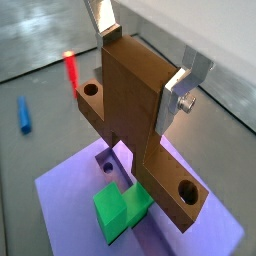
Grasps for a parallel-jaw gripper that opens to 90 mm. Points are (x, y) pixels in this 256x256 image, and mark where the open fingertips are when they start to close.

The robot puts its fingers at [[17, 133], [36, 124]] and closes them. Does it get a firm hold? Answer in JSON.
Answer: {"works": true}

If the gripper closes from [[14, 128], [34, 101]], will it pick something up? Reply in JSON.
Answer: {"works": true}

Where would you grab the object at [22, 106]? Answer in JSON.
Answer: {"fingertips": [[16, 118], [33, 111]]}

